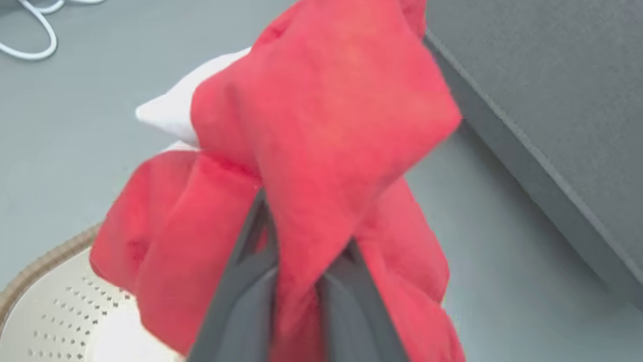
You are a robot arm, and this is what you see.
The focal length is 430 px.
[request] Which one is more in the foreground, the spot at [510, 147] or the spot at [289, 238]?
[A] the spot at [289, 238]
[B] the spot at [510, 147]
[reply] [A] the spot at [289, 238]
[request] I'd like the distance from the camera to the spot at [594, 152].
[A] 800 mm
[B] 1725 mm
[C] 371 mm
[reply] [C] 371 mm
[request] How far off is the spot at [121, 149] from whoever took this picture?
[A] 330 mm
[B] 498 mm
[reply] [B] 498 mm
